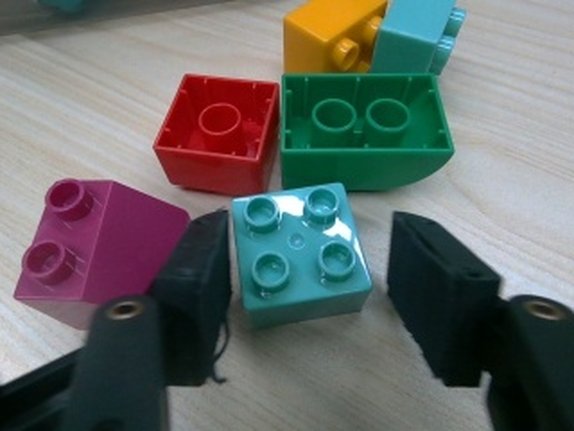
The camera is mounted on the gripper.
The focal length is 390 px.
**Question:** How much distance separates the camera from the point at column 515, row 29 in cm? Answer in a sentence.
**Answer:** The point at column 515, row 29 appears at a camera distance of 17.1 centimeters.

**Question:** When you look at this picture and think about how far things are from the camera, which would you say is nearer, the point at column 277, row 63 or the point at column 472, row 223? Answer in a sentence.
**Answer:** In the comparison between the point at column 277, row 63 and the point at column 472, row 223, the closer to the camera is the point at column 472, row 223.

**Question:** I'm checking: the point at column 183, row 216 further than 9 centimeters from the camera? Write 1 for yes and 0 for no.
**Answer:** 1

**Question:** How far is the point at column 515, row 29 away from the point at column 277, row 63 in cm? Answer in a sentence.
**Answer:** As the crow flies, the point at column 515, row 29 to the point at column 277, row 63 is 10.6 centimeters.

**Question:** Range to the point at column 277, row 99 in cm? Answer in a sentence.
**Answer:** The camera is separated from the point at column 277, row 99 by 12.1 centimeters.

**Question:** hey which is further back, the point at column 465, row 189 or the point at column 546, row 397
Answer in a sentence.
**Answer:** Seen from the camera, of the point at column 465, row 189 and the point at column 546, row 397 the further one is the point at column 465, row 189.

